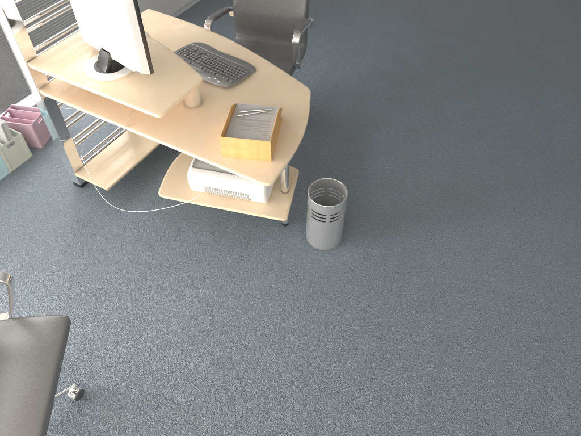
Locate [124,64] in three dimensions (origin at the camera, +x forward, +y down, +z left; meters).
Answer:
(2.35, -0.72, 0.78)

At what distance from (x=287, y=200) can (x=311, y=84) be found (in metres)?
1.51

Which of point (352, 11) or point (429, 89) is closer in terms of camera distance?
point (429, 89)

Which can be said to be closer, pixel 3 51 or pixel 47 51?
pixel 47 51

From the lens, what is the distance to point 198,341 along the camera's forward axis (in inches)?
97.4

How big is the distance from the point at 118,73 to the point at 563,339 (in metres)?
2.53

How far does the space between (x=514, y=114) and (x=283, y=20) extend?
5.93 ft

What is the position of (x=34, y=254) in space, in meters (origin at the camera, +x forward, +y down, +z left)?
(2.82, 0.20, 1.43)

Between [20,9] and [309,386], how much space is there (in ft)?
9.96

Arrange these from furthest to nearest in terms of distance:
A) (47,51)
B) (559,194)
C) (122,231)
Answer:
(559,194)
(122,231)
(47,51)

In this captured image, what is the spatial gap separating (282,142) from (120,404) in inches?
55.1

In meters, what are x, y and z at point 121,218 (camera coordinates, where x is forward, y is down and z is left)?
(2.99, 0.01, 1.00)

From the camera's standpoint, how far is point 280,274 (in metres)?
2.74

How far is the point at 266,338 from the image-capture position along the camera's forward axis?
249 cm

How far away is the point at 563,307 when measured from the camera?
8.56 feet

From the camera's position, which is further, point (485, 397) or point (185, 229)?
point (185, 229)

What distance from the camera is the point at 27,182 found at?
10.5 feet

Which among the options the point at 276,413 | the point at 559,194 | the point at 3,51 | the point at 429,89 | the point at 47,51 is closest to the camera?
the point at 276,413

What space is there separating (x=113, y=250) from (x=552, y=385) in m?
2.35

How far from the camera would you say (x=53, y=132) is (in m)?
2.83

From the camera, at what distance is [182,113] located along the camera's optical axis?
248cm

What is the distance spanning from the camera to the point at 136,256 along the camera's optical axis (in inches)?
111

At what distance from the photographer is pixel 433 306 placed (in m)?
2.61
